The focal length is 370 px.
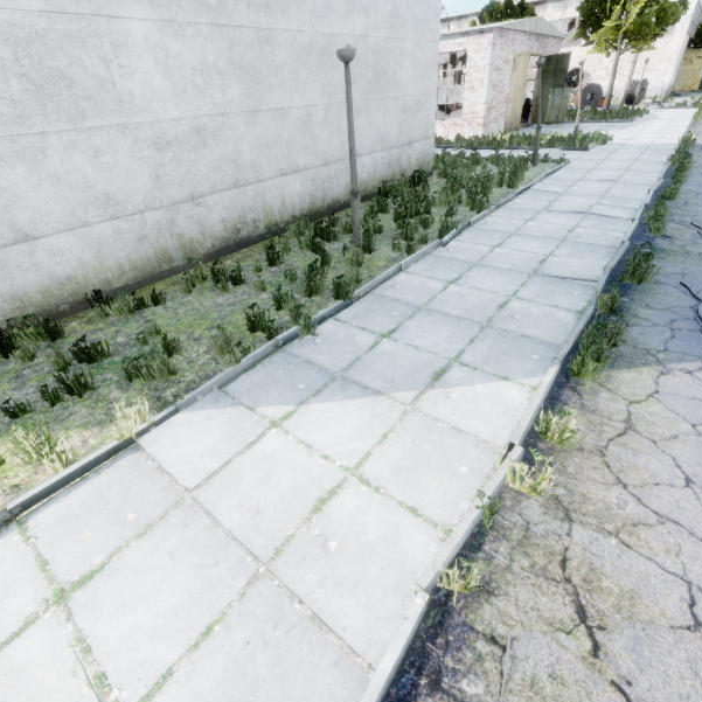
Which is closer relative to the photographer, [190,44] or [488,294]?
[488,294]

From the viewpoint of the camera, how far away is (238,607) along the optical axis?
2515 millimetres

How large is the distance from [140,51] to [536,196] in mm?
9780

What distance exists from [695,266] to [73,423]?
30.5 feet

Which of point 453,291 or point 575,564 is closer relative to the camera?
point 575,564

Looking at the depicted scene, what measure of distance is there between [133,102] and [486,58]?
793 inches

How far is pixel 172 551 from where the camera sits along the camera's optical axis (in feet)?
9.38

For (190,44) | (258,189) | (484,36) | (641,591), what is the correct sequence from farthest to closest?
(484,36) → (258,189) → (190,44) → (641,591)

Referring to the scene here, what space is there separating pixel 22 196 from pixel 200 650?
6.31 meters

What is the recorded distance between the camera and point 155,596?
8.57ft

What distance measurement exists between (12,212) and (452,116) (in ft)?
106

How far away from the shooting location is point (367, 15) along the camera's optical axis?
9160mm

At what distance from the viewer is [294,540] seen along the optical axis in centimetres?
286

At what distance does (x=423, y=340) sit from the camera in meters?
4.96

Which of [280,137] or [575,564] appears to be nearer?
[575,564]

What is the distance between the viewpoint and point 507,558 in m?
2.65

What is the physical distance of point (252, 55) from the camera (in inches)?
286

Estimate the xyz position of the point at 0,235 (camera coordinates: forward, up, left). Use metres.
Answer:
(5.31, 1.64, 4.97)

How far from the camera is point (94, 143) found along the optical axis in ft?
19.0

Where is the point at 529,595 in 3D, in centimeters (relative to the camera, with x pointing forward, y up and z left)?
(245, -159, -117)

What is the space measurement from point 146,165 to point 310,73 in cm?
450

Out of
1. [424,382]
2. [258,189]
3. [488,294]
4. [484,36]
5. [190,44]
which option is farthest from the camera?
[484,36]

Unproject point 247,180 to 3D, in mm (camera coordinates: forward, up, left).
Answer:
(8037, 3688, 2245)
